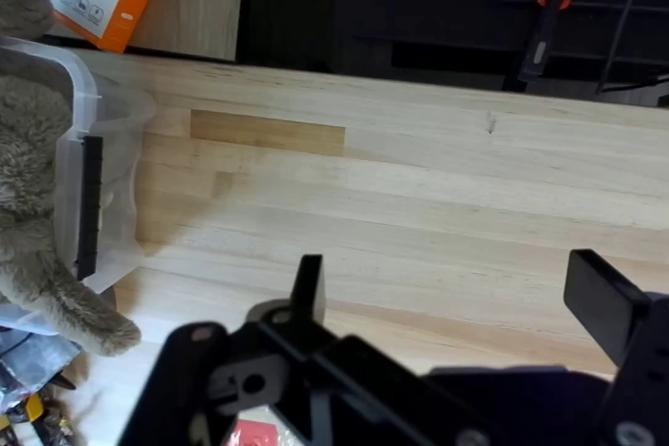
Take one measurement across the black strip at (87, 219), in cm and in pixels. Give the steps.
Physical size: about 13.3 cm
Endpoints: (84, 278), (93, 136)
Size in pixels = sqrt((93 - 84)^2 + (278 - 136)^2) = 142 px
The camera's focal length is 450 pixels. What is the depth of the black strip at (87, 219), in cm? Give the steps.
Distance = focal length * physical size / size in pixels = 450 * 13.3 / 142 = 42.1 cm
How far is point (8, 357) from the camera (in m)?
0.56
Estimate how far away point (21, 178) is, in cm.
39.8
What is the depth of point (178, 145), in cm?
53.9
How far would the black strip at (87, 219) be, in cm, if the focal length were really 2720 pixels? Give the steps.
Distance = focal length * physical size / size in pixels = 2720 * 13.3 / 142 = 254.8 cm
